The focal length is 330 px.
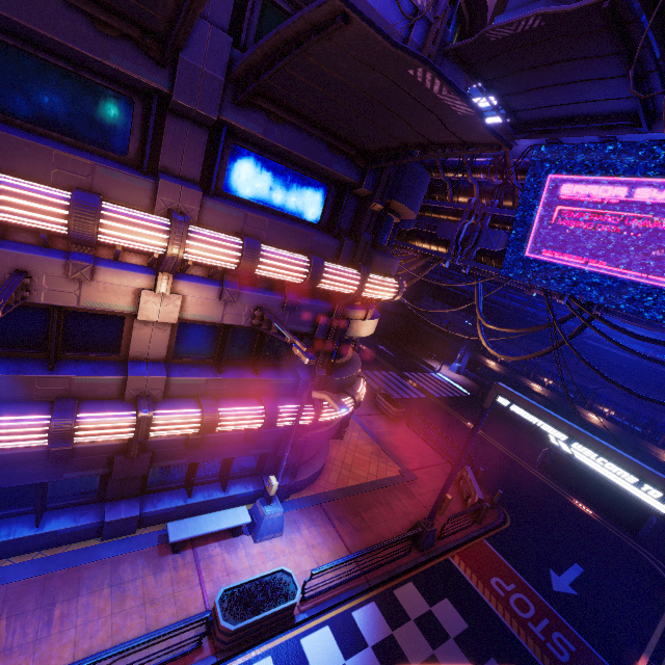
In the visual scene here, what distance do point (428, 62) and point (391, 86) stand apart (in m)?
1.09

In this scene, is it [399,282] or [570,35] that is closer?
[570,35]

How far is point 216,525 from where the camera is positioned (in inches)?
411

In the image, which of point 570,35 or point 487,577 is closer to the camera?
point 570,35

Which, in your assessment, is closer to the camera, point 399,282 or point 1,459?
point 1,459

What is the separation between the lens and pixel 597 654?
11414 mm

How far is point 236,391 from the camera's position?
10.2m

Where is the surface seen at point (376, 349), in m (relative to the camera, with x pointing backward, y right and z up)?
(-37.81, 5.02, -1.95)

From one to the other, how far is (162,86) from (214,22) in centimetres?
184

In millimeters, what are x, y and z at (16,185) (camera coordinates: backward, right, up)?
(-5441, -5178, 2406)

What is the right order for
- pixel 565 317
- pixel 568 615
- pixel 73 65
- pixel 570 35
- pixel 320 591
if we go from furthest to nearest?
pixel 568 615 → pixel 565 317 → pixel 320 591 → pixel 570 35 → pixel 73 65

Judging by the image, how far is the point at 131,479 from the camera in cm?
997

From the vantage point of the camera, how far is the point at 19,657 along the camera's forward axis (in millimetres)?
7027

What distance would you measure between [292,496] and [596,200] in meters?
14.5

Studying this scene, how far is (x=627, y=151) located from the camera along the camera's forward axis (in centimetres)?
892

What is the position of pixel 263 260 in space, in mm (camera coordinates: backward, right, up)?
(-8047, -1672, 1748)

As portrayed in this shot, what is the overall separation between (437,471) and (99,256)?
1822 centimetres

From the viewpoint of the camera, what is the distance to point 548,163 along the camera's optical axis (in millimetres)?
10570

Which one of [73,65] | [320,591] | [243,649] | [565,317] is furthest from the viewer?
[565,317]

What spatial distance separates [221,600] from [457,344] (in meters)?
35.6

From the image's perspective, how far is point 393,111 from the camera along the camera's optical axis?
6359mm

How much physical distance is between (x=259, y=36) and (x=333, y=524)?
15.1m

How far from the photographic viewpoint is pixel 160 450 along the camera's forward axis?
9625 mm
